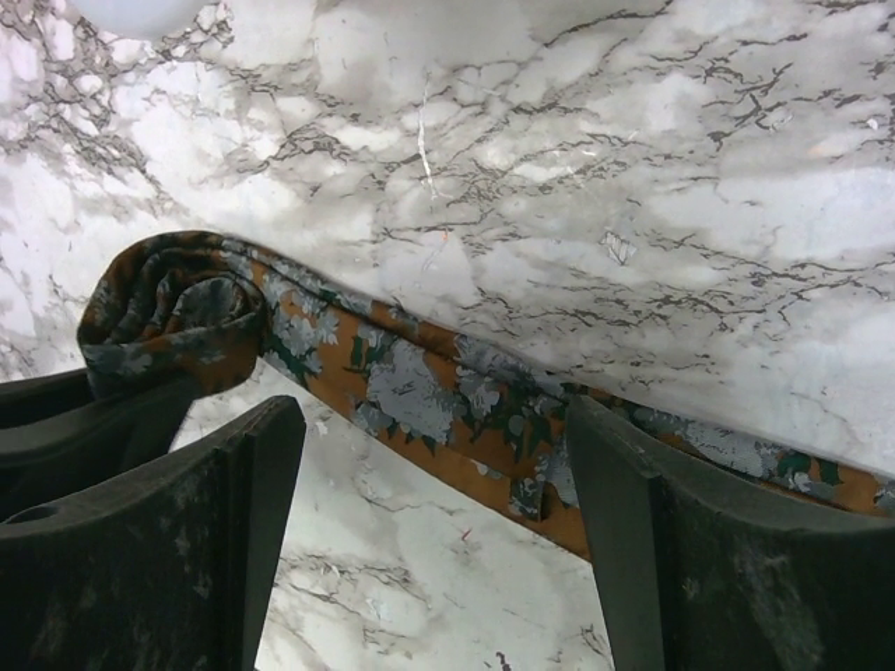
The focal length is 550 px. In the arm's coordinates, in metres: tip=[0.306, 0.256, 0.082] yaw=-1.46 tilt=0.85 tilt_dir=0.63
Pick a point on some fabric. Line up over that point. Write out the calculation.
Fabric: at (197, 304)
Where the gripper would land: (514, 370)
Offset right in the picture ≈ -0.143 m
Offset up in the picture ≈ 0.023 m
Picture right, in the arm's axes = (cos(yaw), sin(yaw)) = (cos(-1.46), sin(-1.46)) = (0.111, -0.994)
Picture up, in the arm's axes = (-sin(yaw), cos(yaw)) = (0.994, 0.111)
Move = offset right · picture right + offset up · picture up = -0.143 · (0.111, -0.994) + 0.023 · (0.994, 0.111) = (0.007, 0.145) m
Target = tip + move = (0.306, 0.256) + (0.007, 0.145) = (0.313, 0.401) m
Length of the move = √(0.007² + 0.145²) = 0.145 m
Lined up before moving (within 0.02 m)? 0.145 ≥ 0.02, so no
